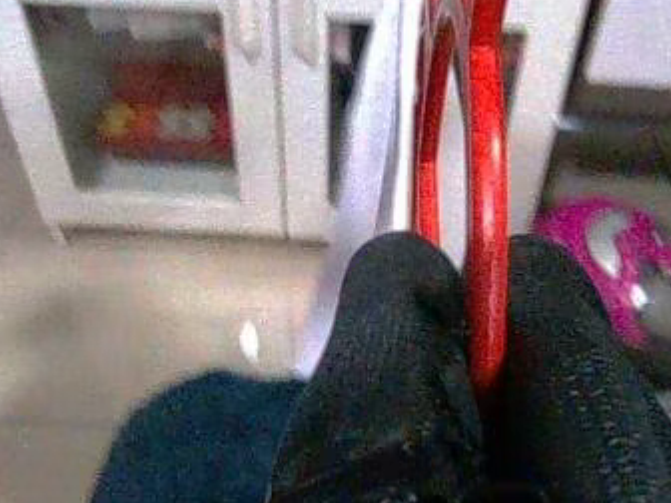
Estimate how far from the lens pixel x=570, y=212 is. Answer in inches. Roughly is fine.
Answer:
39 in
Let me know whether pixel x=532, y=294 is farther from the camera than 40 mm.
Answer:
Yes
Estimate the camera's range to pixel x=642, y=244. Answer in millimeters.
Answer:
943 mm
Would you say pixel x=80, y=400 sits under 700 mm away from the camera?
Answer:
No
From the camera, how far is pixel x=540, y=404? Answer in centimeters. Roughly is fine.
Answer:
6 cm
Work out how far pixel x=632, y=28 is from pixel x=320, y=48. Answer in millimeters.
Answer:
349 mm
